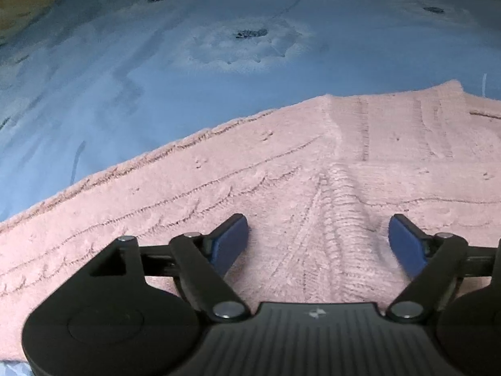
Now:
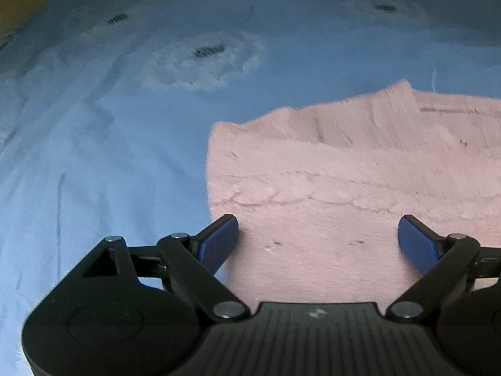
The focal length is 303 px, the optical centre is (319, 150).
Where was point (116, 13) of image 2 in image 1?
out of view
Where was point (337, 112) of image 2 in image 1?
[383, 106]
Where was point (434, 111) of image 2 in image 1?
[484, 116]
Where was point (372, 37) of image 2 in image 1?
[421, 36]
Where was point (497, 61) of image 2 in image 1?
out of view
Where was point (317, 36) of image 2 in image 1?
[364, 30]
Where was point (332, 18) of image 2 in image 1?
[379, 14]
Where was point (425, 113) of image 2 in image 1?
[475, 117]
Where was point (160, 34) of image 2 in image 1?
[200, 15]
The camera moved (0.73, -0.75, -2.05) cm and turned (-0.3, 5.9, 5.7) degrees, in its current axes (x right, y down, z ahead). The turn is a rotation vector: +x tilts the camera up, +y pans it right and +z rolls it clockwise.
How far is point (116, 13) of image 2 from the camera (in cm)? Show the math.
Same point in image 1: out of view, so can't triangulate
Depth by eye ≈ 56.1 cm
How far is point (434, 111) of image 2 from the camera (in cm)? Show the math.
Same point in image 1: (484, 116)
Lens distortion: too large to triangulate
Depth by eye ≈ 27.6 cm
